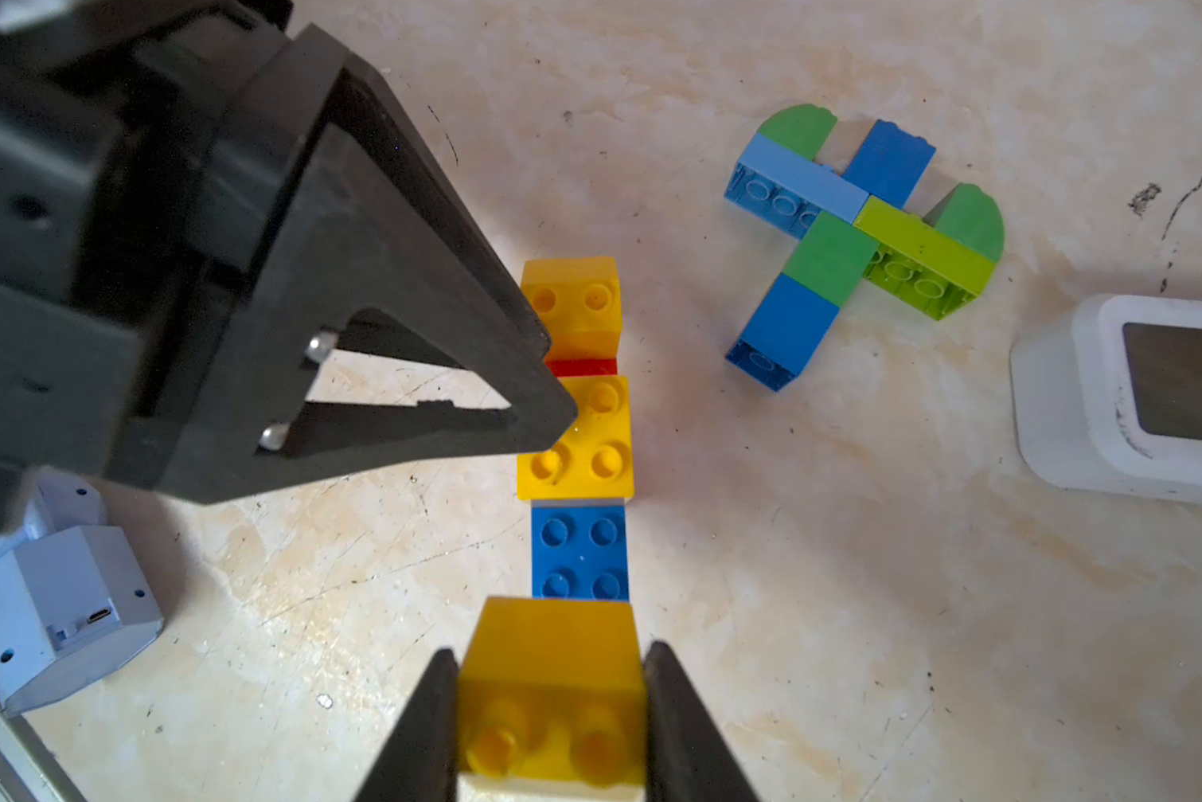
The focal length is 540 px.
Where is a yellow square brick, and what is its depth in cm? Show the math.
Pixel: (571, 288)
Edges: (569, 259), (574, 359)
Size in pixels = sqrt((574 - 569)**2 + (359 - 259)**2) = 100 px
Physical size ~ 3.1 cm
Distance from the camera = focal length * physical size / size in pixels = 540 * 3.1 / 100 = 16.7 cm
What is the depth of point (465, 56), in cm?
34.9
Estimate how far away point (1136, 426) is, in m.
0.213
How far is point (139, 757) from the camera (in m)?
0.264
